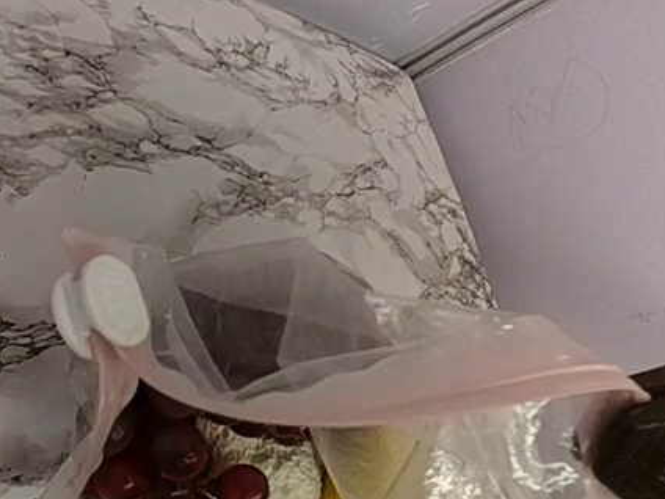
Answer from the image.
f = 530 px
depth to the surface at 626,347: 600 mm
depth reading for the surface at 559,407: 86 mm
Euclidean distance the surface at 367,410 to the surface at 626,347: 637 mm
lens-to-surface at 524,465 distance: 95 mm
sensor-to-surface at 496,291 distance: 705 mm
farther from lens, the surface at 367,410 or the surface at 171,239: The surface at 171,239
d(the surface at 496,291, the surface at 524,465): 638 mm
